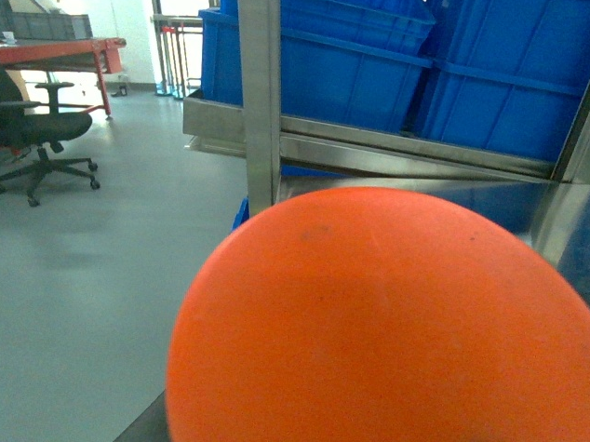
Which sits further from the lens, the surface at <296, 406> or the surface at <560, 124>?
From the camera's viewpoint, the farther of the surface at <560, 124> and the surface at <296, 406> is the surface at <560, 124>.
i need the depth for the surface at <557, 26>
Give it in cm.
Measured from the camera, the surface at <557, 26> is 68.2 centimeters away.
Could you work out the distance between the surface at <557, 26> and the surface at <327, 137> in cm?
Taking depth into account, the surface at <557, 26> and the surface at <327, 137> are 46.5 centimeters apart.
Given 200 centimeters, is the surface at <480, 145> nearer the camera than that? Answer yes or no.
yes
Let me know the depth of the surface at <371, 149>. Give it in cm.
In this image, the depth of the surface at <371, 149> is roughly 75.6 centimeters.
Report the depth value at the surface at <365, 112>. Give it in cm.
The distance between the lens and the surface at <365, 112> is 82.6 centimeters.
